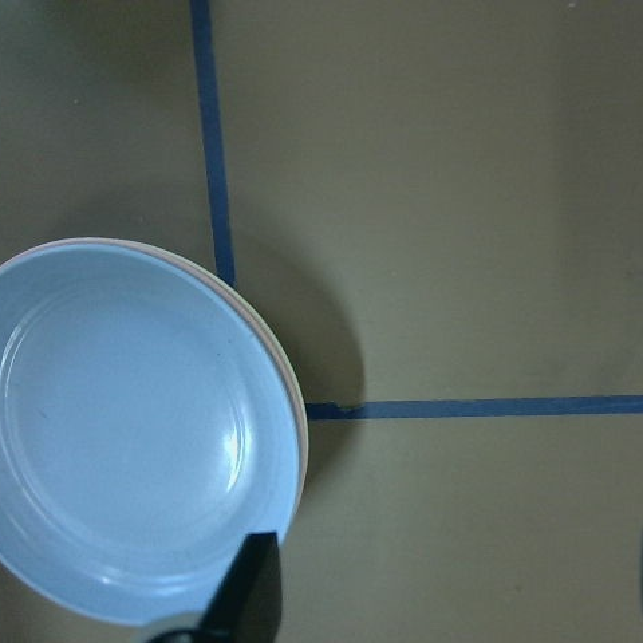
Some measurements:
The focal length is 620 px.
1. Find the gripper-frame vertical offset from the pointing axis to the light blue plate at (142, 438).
1.3 in down
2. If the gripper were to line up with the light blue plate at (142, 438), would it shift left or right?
left
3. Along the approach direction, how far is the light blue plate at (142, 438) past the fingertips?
around 7.9 in
